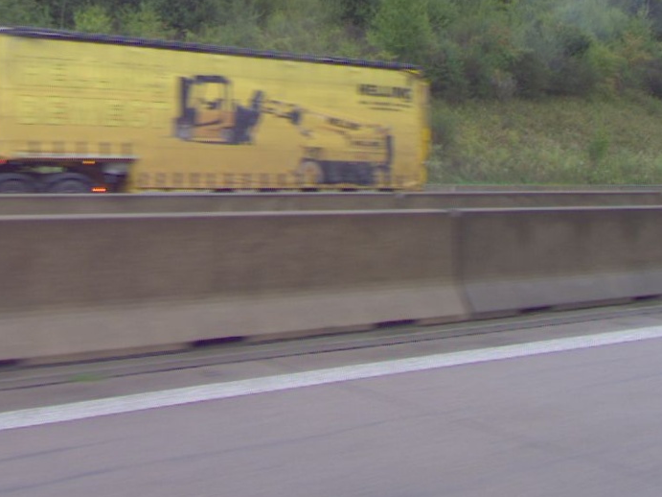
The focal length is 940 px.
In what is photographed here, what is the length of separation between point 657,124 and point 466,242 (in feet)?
207

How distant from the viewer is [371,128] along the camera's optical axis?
83.5 feet

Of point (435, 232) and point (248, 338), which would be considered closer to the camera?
point (248, 338)

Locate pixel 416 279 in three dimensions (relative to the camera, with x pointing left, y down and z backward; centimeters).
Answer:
(-76, 27, -939)

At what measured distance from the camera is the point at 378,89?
25658mm

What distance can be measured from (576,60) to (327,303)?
59.8 meters

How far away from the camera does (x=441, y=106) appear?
27.4 meters

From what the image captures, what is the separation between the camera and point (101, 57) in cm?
1945

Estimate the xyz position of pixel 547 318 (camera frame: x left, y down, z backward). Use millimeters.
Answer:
(-1957, 598, -9695)

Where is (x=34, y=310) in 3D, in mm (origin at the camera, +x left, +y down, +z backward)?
(2102, 452, -6604)

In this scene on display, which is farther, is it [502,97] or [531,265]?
[502,97]

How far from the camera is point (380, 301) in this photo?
8.83 metres

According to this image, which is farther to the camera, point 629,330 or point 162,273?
point 629,330

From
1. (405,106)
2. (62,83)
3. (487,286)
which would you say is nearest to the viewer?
(487,286)

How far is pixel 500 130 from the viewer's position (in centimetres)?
5179

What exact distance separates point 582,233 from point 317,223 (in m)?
3.92

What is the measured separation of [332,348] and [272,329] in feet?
1.79

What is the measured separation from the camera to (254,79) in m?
22.7

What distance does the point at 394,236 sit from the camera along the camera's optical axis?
919cm

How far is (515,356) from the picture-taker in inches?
307

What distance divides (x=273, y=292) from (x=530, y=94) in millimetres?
54922

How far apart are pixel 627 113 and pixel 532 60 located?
11868 millimetres

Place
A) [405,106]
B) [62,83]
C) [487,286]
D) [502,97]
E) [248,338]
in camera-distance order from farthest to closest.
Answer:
[502,97] > [405,106] > [62,83] > [487,286] > [248,338]
